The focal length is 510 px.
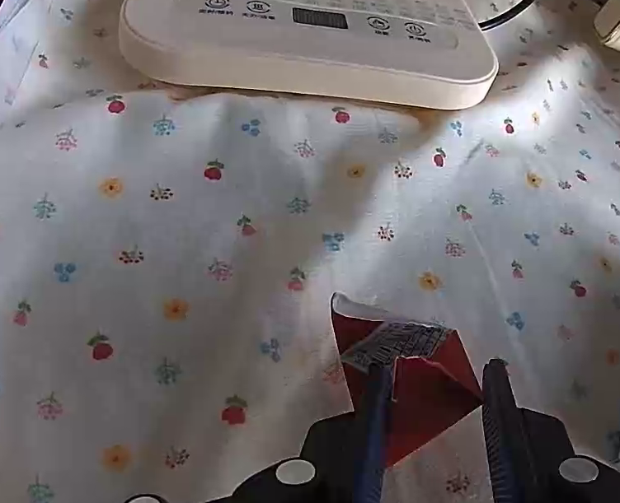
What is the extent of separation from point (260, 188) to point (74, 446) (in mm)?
104

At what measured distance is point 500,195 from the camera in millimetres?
201

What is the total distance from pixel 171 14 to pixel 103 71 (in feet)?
0.118

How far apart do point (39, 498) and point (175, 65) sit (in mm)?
150

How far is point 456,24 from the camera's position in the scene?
22.6cm

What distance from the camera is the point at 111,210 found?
16.0cm

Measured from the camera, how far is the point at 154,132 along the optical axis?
173mm

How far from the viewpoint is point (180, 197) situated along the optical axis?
0.555 ft

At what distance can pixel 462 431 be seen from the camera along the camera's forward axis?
14.2 centimetres

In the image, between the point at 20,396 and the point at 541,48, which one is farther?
the point at 541,48

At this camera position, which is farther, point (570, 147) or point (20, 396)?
point (570, 147)

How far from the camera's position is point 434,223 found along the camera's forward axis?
0.612ft

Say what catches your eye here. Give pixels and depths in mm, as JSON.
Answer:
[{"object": "floral cloth", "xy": [185, 234], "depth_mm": 162}, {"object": "red torn wrapper", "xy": [417, 390], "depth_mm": 115}]

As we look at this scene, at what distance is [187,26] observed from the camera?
7.15 inches

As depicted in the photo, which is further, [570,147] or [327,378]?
[570,147]

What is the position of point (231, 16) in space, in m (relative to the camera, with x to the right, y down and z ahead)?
(-0.036, -0.094, 0.191)

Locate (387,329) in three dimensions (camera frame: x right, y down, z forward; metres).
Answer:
(0.019, 0.019, 0.123)

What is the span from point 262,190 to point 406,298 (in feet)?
0.202
